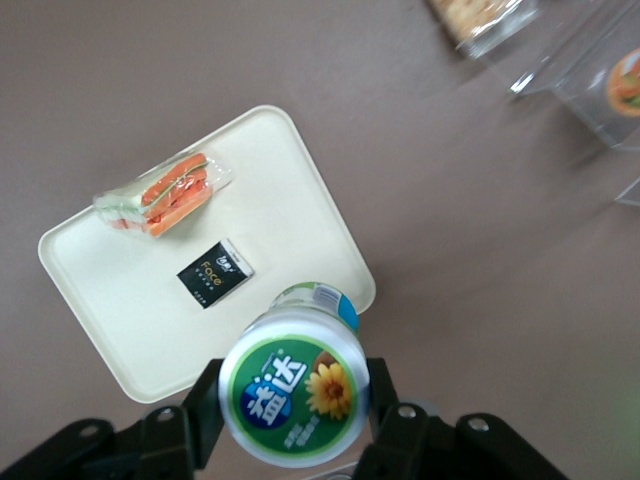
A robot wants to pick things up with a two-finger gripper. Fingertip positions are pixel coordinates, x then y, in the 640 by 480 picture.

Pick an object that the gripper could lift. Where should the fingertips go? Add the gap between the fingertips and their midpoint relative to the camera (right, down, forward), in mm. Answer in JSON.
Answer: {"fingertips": [[121, 176], [166, 246]], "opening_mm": 84, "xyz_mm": [-185, -30, 395]}

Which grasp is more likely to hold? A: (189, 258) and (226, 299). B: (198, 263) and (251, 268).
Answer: A

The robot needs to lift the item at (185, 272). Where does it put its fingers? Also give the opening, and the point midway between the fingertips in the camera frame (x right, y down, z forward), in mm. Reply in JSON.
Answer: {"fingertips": [[202, 245], [233, 297]], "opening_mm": 75, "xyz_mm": [-130, 38, 474]}

